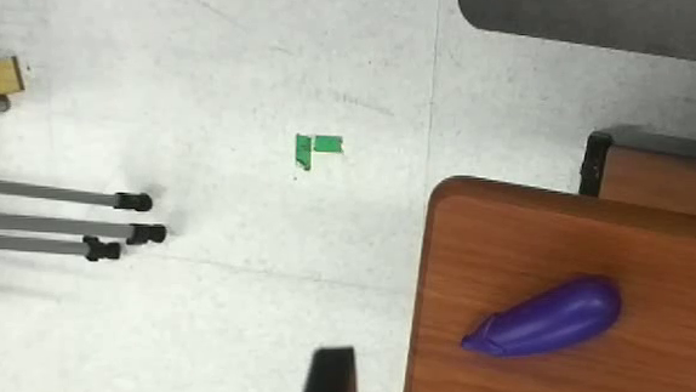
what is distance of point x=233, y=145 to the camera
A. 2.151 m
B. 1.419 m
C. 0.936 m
B.

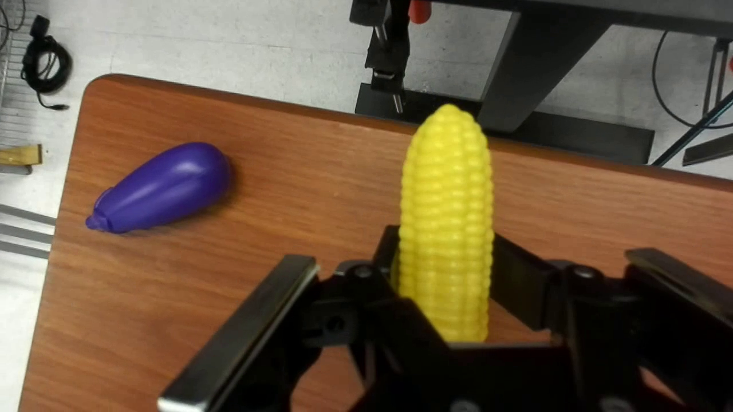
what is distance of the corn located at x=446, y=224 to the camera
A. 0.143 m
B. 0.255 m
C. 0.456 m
A.

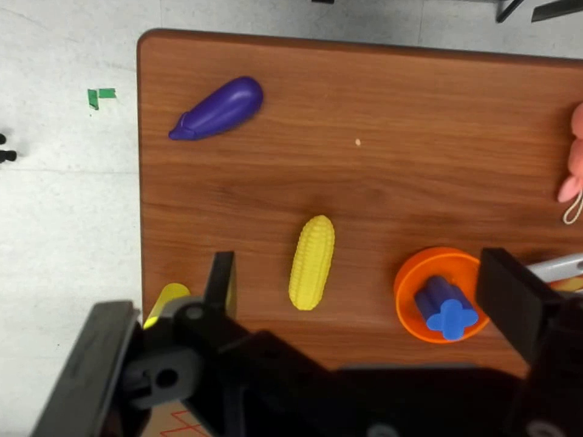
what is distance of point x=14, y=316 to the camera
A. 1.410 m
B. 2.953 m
A.

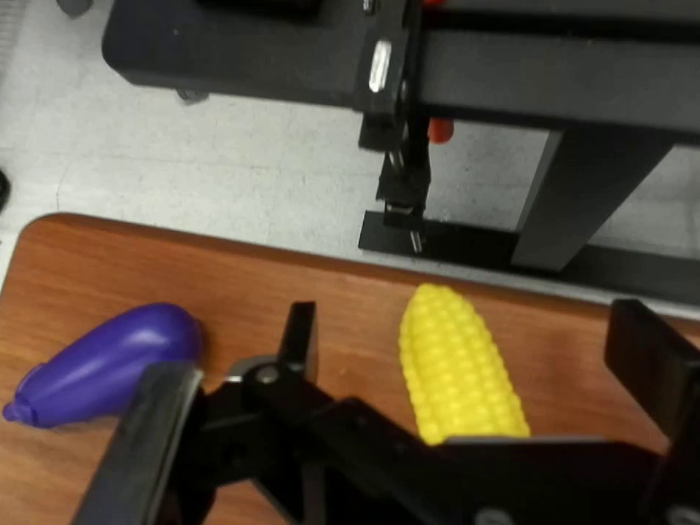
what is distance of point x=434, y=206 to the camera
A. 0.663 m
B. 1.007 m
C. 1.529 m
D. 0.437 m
B.

